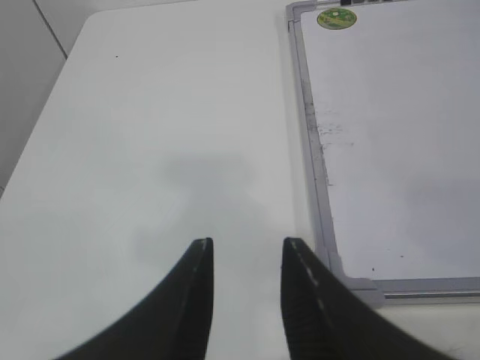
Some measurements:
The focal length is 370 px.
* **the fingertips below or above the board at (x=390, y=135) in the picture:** below
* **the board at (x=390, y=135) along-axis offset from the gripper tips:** 271mm
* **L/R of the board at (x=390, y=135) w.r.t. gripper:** right
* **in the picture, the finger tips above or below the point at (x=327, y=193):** below
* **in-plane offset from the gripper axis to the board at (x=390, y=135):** right: 151mm / down: 30mm
